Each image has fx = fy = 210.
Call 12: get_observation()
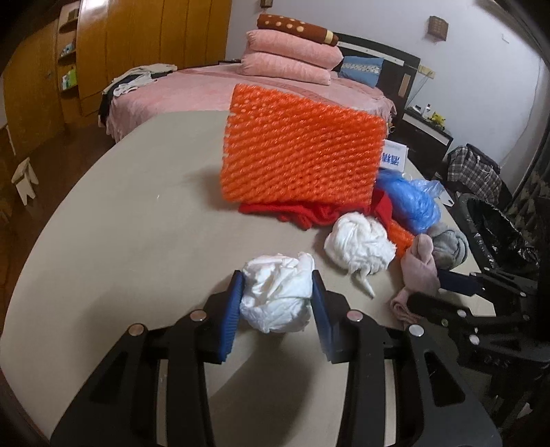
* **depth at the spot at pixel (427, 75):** 121.7 centimeters
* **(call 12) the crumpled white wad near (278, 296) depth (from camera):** 9.2 centimeters
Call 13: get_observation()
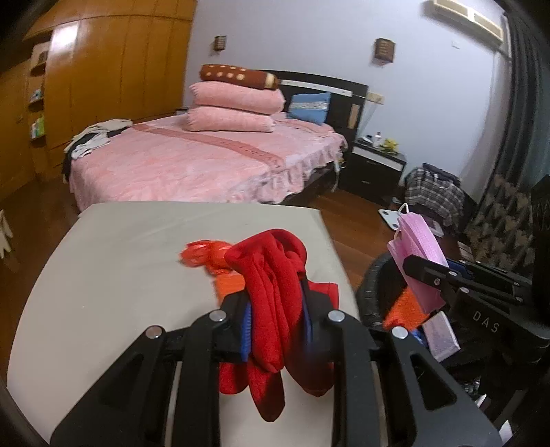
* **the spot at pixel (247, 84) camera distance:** 112.5 centimeters
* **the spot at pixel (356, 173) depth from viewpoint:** 172.7 centimeters
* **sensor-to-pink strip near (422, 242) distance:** 14.8 centimeters
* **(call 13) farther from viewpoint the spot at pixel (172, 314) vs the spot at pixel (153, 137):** the spot at pixel (153, 137)
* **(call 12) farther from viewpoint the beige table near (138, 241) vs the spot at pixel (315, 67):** the spot at pixel (315, 67)
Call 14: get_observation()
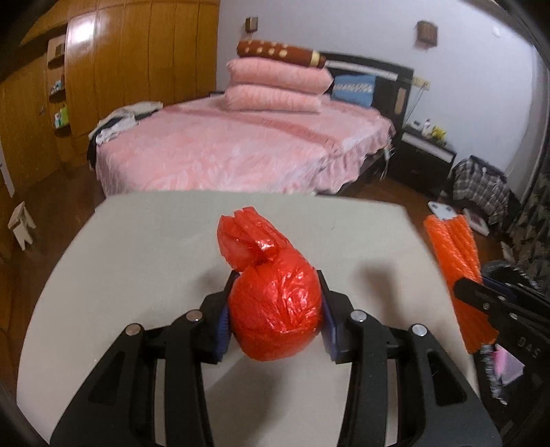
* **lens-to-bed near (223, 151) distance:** 60.1 centimeters
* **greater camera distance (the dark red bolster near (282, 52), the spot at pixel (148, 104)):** the spot at pixel (148, 104)
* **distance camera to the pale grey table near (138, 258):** 22.4 centimeters
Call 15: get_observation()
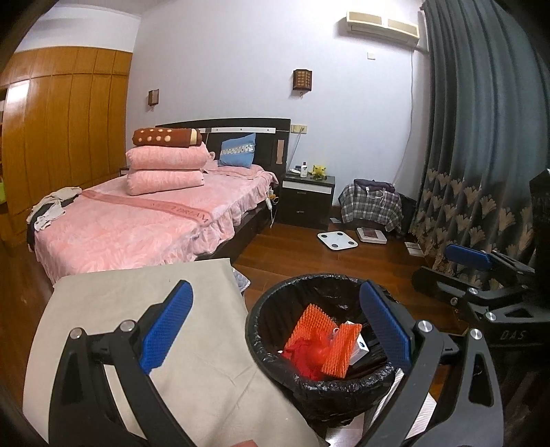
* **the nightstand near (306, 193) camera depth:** 189.6 centimeters
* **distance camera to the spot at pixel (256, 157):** 218.5 centimeters
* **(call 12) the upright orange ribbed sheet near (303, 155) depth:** 16.8 centimeters
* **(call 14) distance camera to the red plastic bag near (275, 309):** 8.1 centimeters
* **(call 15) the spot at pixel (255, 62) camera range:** 185.5 centimeters
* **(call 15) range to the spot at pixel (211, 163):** 210.8 centimeters
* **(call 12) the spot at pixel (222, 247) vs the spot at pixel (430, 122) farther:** the spot at pixel (430, 122)
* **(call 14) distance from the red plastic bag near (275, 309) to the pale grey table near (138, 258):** 22.6 centimeters
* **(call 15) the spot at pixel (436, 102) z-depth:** 119.1 centimeters
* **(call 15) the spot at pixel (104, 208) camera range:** 102.1 centimeters
